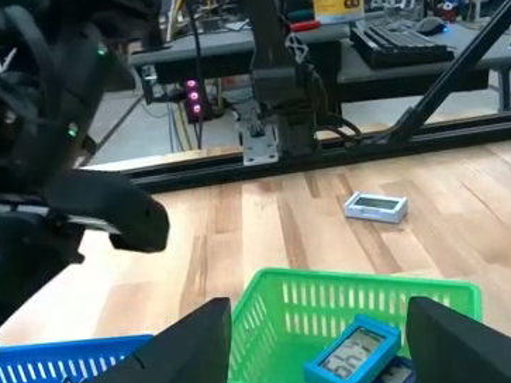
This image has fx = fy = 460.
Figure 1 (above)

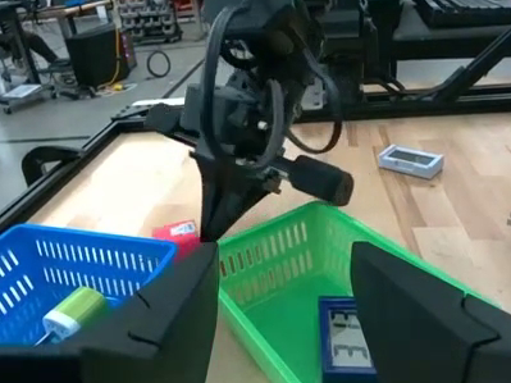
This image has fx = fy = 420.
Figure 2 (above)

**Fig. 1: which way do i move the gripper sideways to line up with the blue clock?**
Right

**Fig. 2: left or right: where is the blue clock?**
Right

